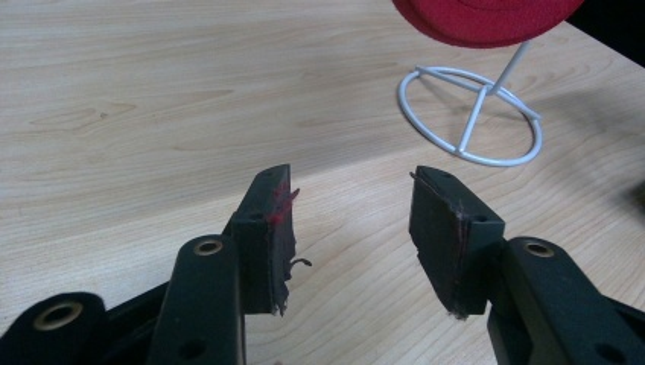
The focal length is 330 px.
- the spot at 120,92 range from camera: 10 in.
- distance from the spot at 638,210 to the spot at 451,55: 9 in.
- the spot at 120,92–the spot at 320,323 distance: 9 in.
- 3D dist the spot at 175,145 to the spot at 139,236: 3 in.
- estimated depth of the spot at 320,323: 7 in.
- distance from camera to the spot at 175,145: 9 in.
- the spot at 382,286 depth (from camera): 7 in.
- the spot at 139,236 depth: 7 in.
